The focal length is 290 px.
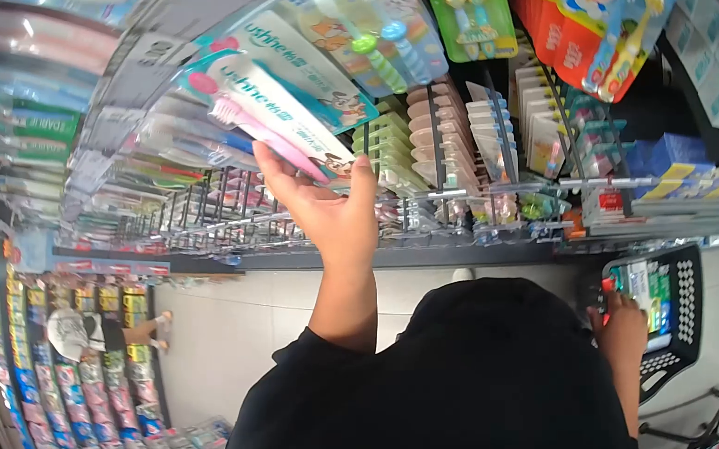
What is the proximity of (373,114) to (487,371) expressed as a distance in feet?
1.160

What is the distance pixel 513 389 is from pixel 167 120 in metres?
0.535

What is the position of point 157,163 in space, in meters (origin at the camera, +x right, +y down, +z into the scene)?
(-0.339, -0.108, 0.387)

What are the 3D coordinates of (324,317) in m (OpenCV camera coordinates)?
(-0.038, 0.097, 0.288)

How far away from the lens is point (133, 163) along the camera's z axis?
13.76 inches

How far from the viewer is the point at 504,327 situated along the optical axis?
320 millimetres

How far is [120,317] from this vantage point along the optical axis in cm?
207.9

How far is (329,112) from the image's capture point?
296mm

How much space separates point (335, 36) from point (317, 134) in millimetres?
87

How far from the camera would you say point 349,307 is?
0.272 meters

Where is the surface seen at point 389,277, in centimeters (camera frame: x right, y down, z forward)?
(13.3, 23.6, 125.1)

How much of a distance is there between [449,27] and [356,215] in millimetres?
220

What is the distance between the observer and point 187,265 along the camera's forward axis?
154.7 centimetres

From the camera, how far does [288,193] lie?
0.754 ft

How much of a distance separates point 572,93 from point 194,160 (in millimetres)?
581

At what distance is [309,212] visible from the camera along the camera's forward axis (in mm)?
231

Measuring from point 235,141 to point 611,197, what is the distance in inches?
24.31

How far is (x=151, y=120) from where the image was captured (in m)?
0.213
